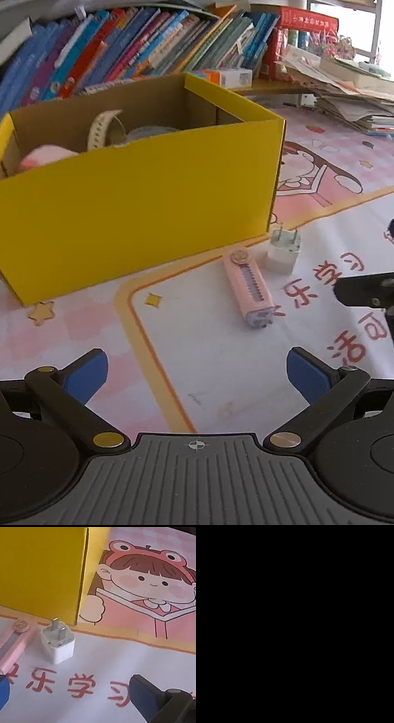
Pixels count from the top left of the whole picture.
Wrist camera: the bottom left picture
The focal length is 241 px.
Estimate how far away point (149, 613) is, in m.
0.285
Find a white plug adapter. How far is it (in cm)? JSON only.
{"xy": [57, 645], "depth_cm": 21.4}
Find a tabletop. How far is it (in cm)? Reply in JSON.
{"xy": [172, 664], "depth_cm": 23.7}
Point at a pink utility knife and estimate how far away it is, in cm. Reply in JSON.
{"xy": [8, 649], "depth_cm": 22.1}
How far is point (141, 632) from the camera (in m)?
0.264
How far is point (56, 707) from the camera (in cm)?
20.2
